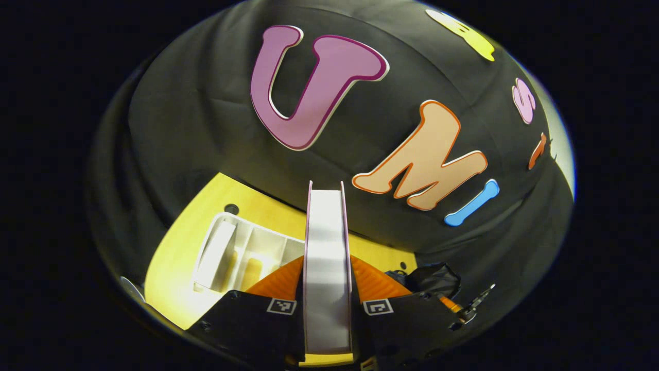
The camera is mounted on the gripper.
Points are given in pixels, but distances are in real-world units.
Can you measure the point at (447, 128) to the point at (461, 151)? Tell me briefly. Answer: ~9 cm
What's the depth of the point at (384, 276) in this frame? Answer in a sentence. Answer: The camera is 10 cm from the point at (384, 276).
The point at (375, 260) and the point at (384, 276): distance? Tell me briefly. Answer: Roughly 66 cm in a straight line.
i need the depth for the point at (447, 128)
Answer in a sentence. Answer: The point at (447, 128) sits about 26 cm away.
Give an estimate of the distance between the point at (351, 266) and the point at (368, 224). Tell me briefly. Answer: ~45 cm
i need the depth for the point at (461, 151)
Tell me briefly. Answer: Looks like 29 cm.
